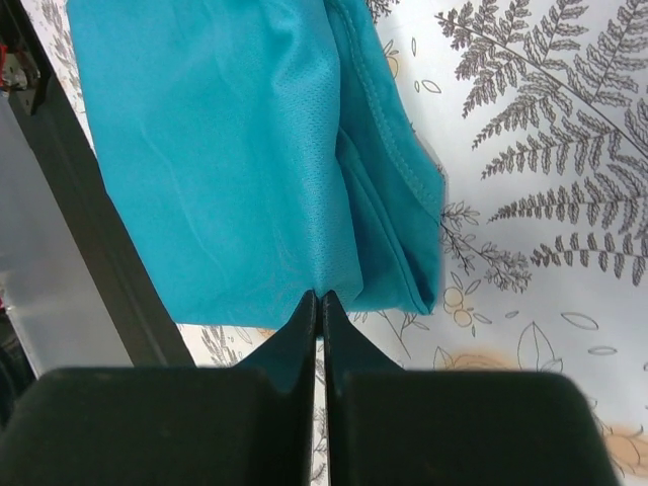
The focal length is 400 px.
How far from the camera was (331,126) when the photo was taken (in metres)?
0.152

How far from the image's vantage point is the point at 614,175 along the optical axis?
133 mm

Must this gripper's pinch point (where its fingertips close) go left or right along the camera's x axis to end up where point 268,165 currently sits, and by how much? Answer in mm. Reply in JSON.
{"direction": "left", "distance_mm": 25}

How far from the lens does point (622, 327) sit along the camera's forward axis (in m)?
0.143

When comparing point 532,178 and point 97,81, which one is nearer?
point 532,178

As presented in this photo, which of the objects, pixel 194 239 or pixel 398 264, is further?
pixel 194 239

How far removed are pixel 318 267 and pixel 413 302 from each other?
58mm

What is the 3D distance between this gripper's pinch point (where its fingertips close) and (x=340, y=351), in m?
0.062

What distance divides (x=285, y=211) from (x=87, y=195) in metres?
0.296

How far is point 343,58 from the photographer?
0.172 meters

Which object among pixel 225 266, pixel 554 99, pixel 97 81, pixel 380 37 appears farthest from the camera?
pixel 97 81

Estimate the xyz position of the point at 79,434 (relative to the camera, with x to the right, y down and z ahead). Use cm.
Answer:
(-1.9, 1.5, 3.1)

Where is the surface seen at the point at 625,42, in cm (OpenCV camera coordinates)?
(9.4, -6.4, 12.3)

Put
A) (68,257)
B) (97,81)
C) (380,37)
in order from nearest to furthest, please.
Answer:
(380,37) → (97,81) → (68,257)

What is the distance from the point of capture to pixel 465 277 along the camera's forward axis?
175 millimetres

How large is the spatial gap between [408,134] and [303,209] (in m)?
0.058

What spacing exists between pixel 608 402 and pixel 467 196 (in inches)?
3.80

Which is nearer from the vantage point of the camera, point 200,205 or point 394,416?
point 394,416

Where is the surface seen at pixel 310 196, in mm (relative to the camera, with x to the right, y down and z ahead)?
(-5, -19, 149)

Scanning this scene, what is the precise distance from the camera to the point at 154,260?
267mm

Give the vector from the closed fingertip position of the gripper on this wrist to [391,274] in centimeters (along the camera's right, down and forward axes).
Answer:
(3.2, -0.7, 3.1)

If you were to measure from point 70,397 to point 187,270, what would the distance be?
0.752ft

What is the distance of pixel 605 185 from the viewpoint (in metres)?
0.136

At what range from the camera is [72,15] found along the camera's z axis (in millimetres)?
255

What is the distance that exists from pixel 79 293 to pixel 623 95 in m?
0.528

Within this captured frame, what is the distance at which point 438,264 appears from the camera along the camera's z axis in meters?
0.178

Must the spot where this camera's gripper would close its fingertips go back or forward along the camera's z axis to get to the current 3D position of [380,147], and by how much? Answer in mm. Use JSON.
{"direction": "forward", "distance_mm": 25}
